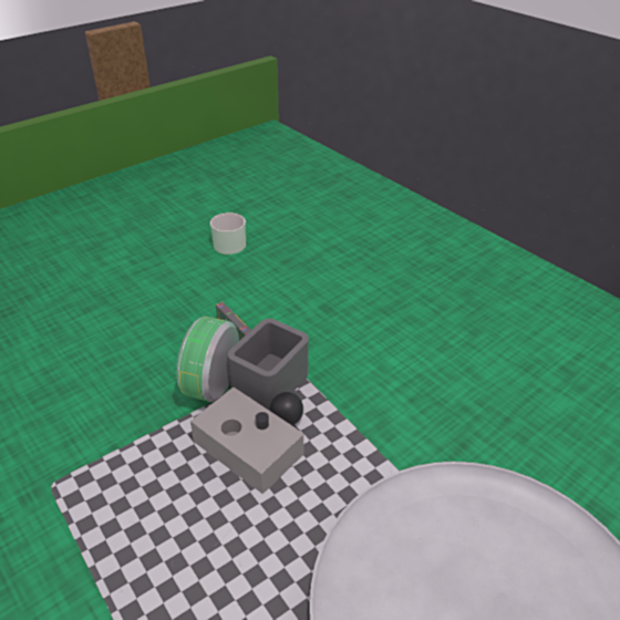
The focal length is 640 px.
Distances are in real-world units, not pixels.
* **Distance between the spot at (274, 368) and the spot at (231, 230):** 11.4 inches
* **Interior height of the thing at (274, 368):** 1.9 inches
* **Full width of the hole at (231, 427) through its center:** 0.8 inches
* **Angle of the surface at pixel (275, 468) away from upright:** 1°
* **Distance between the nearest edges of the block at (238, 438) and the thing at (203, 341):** 0.4 inches
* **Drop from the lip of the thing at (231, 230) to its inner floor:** 1.4 inches
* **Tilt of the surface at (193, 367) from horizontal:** 58°
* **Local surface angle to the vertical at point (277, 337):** 0°
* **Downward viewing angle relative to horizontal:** 40°
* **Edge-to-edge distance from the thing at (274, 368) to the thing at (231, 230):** 8.4 inches
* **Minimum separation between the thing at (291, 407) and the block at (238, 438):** 0.2 inches
